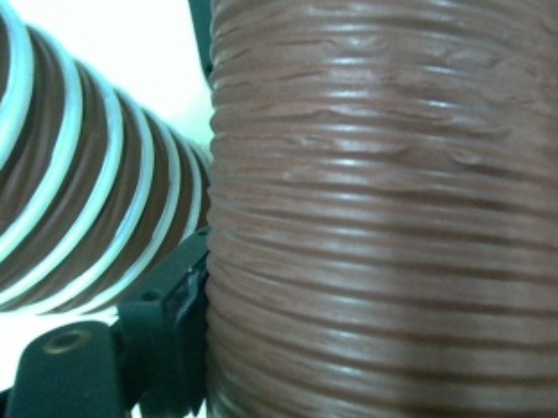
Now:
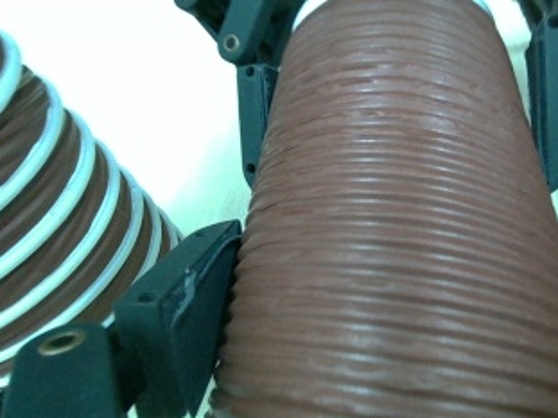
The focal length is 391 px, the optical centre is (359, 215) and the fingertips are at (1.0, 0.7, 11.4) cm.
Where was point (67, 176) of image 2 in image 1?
out of view
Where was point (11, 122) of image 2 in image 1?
out of view
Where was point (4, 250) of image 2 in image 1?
out of view
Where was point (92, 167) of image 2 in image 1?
[32, 78]
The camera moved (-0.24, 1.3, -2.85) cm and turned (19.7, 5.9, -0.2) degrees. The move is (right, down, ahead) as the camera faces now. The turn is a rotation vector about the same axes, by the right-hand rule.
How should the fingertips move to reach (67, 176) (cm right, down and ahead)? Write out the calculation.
Same point in image 1: out of view, so can't triangulate
Depth by eye ≈ 11.1 cm
Right of the camera = (x − centre x) × depth / focal length = (67 − 359) × 11.1 / 391 = -8.3 cm
Down from the camera = (y − centre y) × depth / focal length = (176 − 215) × 11.1 / 391 = -1.1 cm
Offset = (right, down, depth) − fingertips = (-8.3, -1.1, 11.1) − (1.0, 0.7, 11.4) = (-9.3, -1.8, -0.3) cm
Between the fingers? no
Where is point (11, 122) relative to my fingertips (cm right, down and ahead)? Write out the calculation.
Same point in image 1: out of view, so can't triangulate
Depth by eye ≈ 9.6 cm
Right of the camera = (x − centre x) × depth / focal length = (11 − 359) × 9.6 / 391 = -8.5 cm
Down from the camera = (y − centre y) × depth / focal length = (122 − 215) × 9.6 / 391 = -2.3 cm
Offset = (right, down, depth) − fingertips = (-8.5, -2.3, 9.6) − (1.0, 0.7, 11.4) = (-9.5, -3.0, -1.8) cm
Between the fingers? no
